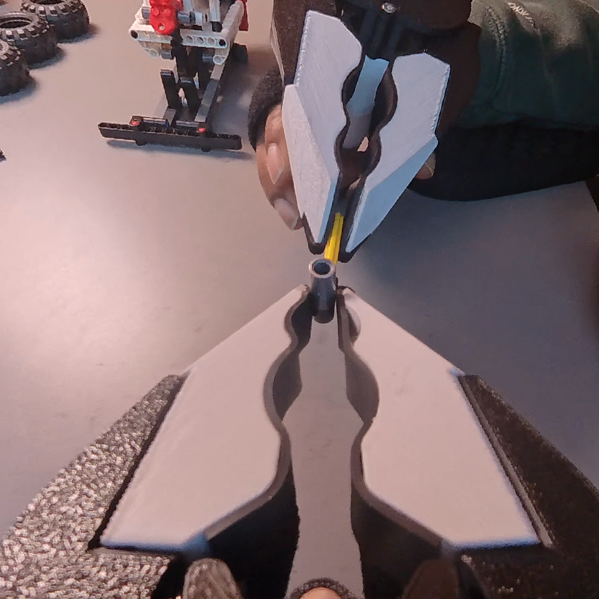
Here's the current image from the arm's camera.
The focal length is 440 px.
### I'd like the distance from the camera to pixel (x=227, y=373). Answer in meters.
Approx. 0.098 m.

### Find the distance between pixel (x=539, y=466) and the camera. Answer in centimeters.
Approx. 7.0 cm.

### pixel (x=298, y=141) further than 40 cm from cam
No.

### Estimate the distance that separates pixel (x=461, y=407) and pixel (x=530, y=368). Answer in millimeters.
Approx. 161 mm.

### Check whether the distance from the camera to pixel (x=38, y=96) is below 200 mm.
No.

